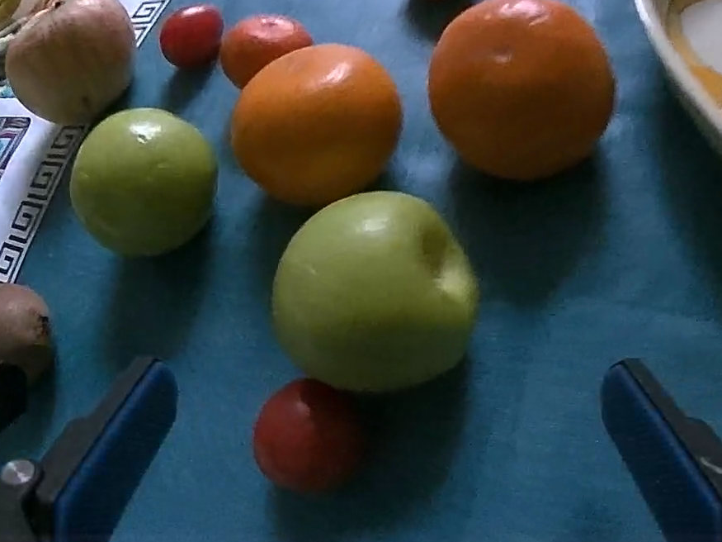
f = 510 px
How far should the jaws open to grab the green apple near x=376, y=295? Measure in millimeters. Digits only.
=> 51
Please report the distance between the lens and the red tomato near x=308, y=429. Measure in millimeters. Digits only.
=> 121
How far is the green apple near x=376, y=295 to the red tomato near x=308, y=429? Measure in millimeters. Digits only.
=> 42
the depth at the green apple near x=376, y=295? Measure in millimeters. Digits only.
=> 112
